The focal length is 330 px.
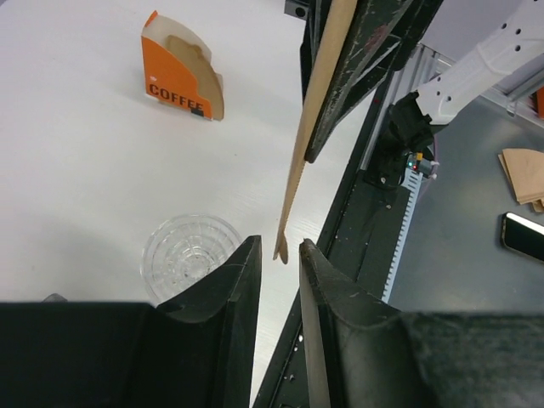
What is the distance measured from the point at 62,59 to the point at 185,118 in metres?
0.245

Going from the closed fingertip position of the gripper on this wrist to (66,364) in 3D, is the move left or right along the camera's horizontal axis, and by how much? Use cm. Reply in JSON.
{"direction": "left", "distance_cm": 2.1}

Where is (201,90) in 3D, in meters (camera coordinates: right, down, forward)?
(-0.126, -0.193, 0.562)

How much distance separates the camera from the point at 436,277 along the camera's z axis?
0.619 m

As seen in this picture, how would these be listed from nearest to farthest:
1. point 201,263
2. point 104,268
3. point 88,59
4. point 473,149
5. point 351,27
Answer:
point 351,27
point 201,263
point 104,268
point 88,59
point 473,149

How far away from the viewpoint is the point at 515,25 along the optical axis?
0.405 meters

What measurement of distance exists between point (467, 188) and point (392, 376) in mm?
774

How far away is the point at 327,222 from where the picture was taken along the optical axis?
611mm

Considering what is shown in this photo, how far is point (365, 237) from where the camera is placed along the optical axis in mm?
613

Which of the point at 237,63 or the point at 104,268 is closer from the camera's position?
the point at 104,268

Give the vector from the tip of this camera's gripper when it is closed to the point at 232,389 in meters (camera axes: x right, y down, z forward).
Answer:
(-0.011, 0.022, -0.075)

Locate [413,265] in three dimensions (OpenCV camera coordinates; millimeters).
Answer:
(256, 114, 617)

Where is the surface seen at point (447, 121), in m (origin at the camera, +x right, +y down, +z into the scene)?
(0.274, -0.134, 0.528)

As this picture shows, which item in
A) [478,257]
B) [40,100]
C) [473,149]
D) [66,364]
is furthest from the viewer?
[473,149]

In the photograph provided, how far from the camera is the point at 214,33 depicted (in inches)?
26.88

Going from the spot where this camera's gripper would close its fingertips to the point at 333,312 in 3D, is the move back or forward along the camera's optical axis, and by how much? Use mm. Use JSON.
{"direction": "back", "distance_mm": 79}

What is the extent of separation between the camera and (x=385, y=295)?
586mm

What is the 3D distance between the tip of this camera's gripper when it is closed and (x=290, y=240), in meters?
0.439

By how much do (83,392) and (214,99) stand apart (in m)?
0.595

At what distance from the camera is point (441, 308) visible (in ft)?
1.972

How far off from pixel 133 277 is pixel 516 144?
86.0 centimetres

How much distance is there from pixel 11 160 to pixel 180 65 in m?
0.311

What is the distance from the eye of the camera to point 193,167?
0.586 m

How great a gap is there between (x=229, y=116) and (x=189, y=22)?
0.756 ft

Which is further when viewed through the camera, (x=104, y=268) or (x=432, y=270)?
(x=432, y=270)

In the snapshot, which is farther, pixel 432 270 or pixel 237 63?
pixel 237 63

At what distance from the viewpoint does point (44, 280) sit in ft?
1.594
